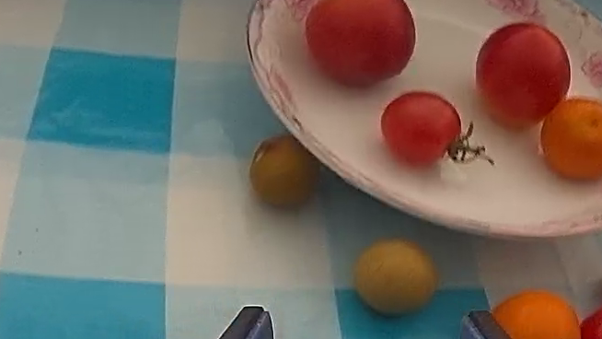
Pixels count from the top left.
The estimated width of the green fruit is 2.7 centimeters.
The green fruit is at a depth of 21.6 centimeters.
